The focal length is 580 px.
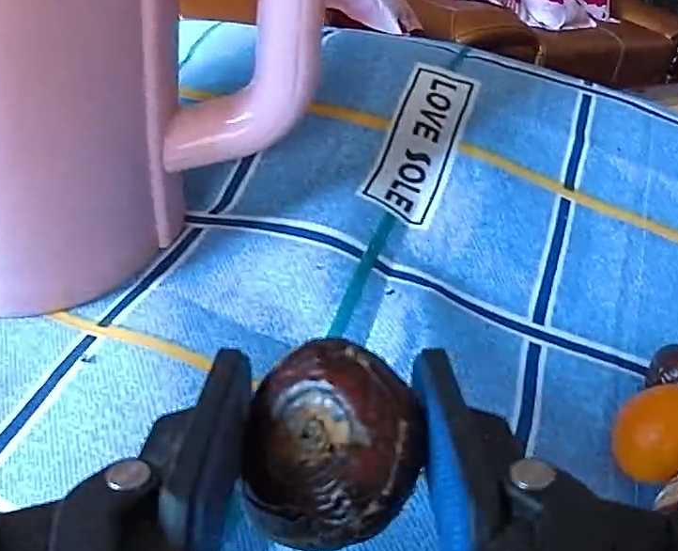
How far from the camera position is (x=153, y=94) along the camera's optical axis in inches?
7.57

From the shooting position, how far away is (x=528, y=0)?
2037mm

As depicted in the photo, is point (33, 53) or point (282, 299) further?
point (282, 299)

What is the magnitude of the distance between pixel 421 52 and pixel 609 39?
2403mm

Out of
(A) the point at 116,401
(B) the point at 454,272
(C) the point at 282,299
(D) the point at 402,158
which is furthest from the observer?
(D) the point at 402,158

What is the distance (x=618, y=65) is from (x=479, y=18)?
0.94m

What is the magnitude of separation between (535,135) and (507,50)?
174.1cm

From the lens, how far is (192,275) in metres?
0.23

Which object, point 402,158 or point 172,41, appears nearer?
point 172,41

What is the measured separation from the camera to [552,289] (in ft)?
0.80

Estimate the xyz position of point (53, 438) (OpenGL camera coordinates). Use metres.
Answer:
(-0.088, -0.052, -0.159)

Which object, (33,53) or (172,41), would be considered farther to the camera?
(172,41)

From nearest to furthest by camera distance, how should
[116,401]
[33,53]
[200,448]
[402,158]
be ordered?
1. [200,448]
2. [33,53]
3. [116,401]
4. [402,158]

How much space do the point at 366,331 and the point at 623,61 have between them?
2.60m

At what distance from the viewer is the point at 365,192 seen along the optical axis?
0.853 ft

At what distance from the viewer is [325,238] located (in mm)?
239

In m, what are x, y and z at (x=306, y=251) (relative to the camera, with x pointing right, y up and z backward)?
(-0.013, 0.010, -0.234)

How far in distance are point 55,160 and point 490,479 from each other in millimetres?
163

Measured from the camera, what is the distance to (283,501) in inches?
3.83

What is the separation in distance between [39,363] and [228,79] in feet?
0.63

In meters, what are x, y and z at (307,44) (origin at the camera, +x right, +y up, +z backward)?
(-0.011, 0.079, -0.186)

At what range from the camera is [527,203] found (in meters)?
0.26

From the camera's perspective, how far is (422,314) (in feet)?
0.72
